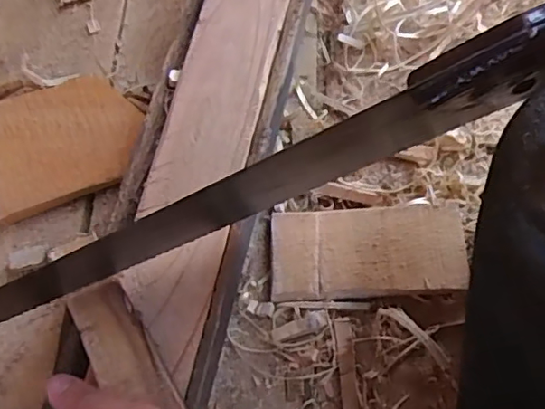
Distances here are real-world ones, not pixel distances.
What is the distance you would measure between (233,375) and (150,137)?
16.6 centimetres

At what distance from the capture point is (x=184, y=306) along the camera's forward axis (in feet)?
1.063

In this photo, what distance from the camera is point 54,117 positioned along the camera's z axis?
0.409 metres

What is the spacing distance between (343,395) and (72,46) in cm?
34.2

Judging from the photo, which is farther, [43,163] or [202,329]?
[43,163]

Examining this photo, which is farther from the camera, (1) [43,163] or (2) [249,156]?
(1) [43,163]

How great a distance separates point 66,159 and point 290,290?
184mm

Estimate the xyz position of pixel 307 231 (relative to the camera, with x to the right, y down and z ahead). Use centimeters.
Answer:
(2.4, 1.8, 38.2)

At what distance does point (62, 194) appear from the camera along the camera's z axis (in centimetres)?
38.8

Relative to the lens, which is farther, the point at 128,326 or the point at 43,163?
the point at 43,163

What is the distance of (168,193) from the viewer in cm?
34.3

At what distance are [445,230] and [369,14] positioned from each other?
18.5 centimetres

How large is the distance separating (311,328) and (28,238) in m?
0.207

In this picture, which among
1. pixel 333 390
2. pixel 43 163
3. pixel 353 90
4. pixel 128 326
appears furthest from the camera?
pixel 353 90

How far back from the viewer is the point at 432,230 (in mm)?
377

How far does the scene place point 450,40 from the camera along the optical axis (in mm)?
445

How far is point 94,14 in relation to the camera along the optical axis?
468 mm

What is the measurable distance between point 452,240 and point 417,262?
0.094ft

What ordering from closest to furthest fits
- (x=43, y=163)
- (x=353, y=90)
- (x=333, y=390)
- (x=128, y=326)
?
1. (x=128, y=326)
2. (x=333, y=390)
3. (x=43, y=163)
4. (x=353, y=90)

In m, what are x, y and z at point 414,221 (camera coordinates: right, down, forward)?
(0.097, 0.011, 0.381)

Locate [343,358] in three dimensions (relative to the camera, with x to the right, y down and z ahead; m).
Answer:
(0.045, 0.098, 0.354)

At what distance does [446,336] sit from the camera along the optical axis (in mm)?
372

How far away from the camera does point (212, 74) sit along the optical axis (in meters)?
0.378
